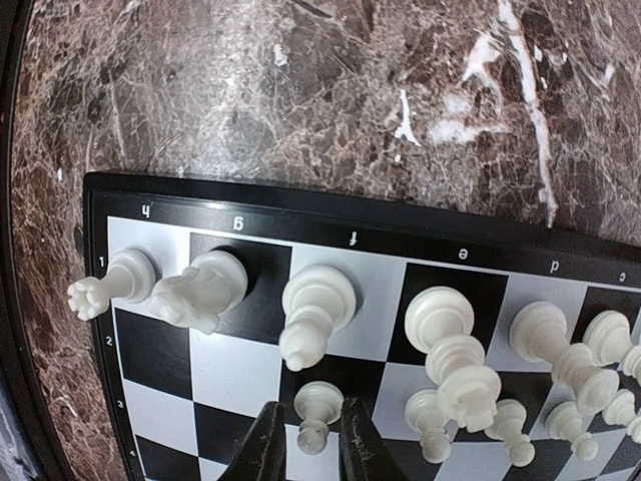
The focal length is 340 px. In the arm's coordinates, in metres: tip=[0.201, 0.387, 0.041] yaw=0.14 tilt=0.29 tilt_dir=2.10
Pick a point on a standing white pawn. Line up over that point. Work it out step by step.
Standing white pawn: pixel (318, 409)
Where the gripper would land: (312, 415)
Offset right in the image ≈ 0.002 m
Offset up in the image ≈ 0.002 m
Image right, in the arm's axes = (cos(yaw), sin(yaw)) = (cos(0.14), sin(0.14)) = (0.990, 0.140)
Image up, in the arm's axes = (-sin(yaw), cos(yaw)) = (-0.140, 0.990)
Move = offset right * image right + offset up * image up = 0.002 * (0.990, 0.140) + 0.002 * (-0.140, 0.990) = (0.002, 0.002) m
Target = tip + move = (0.201, 0.387) + (0.002, 0.002) = (0.203, 0.389) m
Length of the move = sqrt(0.002^2 + 0.002^2) = 0.003 m
Lined up before moving (within 0.02 m)? 0.003 < 0.02, so yes
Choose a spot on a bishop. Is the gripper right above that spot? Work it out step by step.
Bishop: pixel (315, 306)
Where the gripper would land: (312, 415)
Offset right in the image ≈ 0.002 m
Offset up in the image ≈ 0.038 m
Image right, in the arm's axes = (cos(yaw), sin(yaw)) = (cos(0.14), sin(0.14)) = (0.990, 0.140)
Image up, in the arm's axes = (-sin(yaw), cos(yaw)) = (-0.140, 0.990)
Move = offset right * image right + offset up * image up = 0.002 * (0.990, 0.140) + 0.038 * (-0.140, 0.990) = (-0.003, 0.038) m
Target = tip + move = (0.201, 0.387) + (-0.003, 0.038) = (0.198, 0.425) m
Length of the move = sqrt((-0.003)^2 + 0.038^2) = 0.038 m
Lined up (within 0.02 m)? 0.038 >= 0.02, so no
